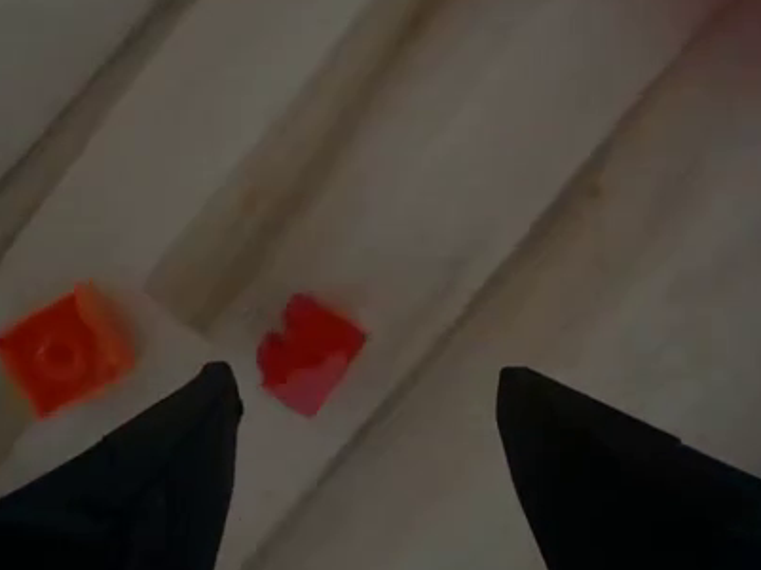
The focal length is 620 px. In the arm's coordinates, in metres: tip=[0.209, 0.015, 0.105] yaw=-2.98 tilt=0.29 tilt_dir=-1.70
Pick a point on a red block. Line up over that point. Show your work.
Red block: at (312, 350)
Spot straight below the gripper: (332, 334)
Offset right in the image: about -0.006 m
Offset up in the image: about -0.004 m
Image right, in the arm's axes = (cos(yaw), sin(yaw)) = (cos(-2.98), sin(-2.98)) = (-0.987, -0.161)
Image up, in the arm's axes = (-sin(yaw), cos(yaw)) = (0.161, -0.987)
Move = offset right * image right + offset up * image up = -0.006 * (-0.987, -0.161) + (-0.004) * (0.161, -0.987) = (0.005, 0.005) m
Goal = tip + move = (0.209, 0.015) + (0.005, 0.005) = (0.214, 0.020) m
Distance to move = sqrt(0.005^2 + 0.005^2) = 0.007 m
Lined up already (within 0.02 m)? 0.007 < 0.02, so yes
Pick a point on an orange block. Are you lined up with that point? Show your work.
Orange block: at (65, 346)
Spot straight below the gripper: (332, 334)
Offset right in the image: about -0.083 m
Offset up in the image: about -0.004 m
Image right, in the arm's axes = (cos(yaw), sin(yaw)) = (cos(-2.98), sin(-2.98)) = (-0.987, -0.161)
Image up, in the arm's axes = (-sin(yaw), cos(yaw)) = (0.161, -0.987)
Move = offset right * image right + offset up * image up = -0.083 * (-0.987, -0.161) + (-0.004) * (0.161, -0.987) = (0.081, 0.017) m
Goal = tip + move = (0.209, 0.015) + (0.081, 0.017) = (0.290, 0.032) m
Distance to move = sqrt(0.081^2 + 0.017^2) = 0.083 m
Lined up (within 0.02 m)? 0.083 >= 0.02, so no
